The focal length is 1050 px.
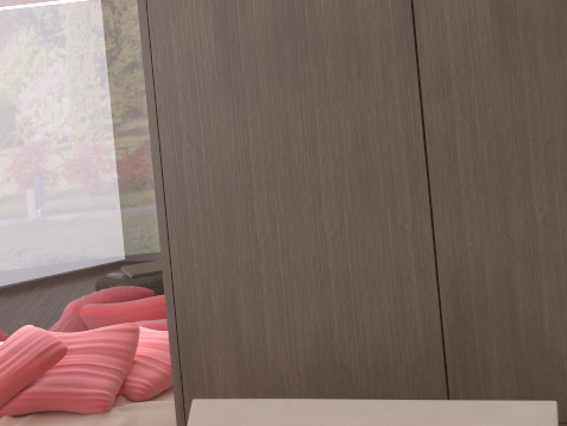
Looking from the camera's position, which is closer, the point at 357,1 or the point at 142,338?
the point at 357,1

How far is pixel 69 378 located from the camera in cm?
301

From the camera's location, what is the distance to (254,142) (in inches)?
106

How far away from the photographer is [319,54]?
8.71 ft

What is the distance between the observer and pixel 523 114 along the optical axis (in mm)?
2604

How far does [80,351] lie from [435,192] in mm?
1188

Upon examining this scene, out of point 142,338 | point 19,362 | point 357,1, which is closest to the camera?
point 357,1

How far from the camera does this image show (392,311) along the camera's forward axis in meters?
2.69

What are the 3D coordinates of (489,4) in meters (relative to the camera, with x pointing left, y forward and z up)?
(-0.51, 2.59, 0.52)

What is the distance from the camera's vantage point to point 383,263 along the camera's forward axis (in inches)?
105

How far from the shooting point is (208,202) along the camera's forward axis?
2.72m

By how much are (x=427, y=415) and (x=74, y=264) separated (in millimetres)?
1896

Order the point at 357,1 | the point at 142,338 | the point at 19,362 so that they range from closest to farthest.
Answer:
the point at 357,1 < the point at 19,362 < the point at 142,338

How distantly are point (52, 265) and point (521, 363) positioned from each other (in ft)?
5.37

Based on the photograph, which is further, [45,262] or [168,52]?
[45,262]

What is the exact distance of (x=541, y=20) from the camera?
8.46 ft

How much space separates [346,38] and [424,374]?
0.87 meters

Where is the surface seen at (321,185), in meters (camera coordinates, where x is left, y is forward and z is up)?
(-0.10, 2.68, 0.07)

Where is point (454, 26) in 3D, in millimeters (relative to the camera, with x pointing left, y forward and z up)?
(-427, 2607, 464)

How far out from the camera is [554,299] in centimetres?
263

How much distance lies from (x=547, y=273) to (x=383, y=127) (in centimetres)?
54

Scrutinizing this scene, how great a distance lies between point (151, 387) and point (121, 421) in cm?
24

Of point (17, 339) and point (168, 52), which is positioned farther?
point (17, 339)
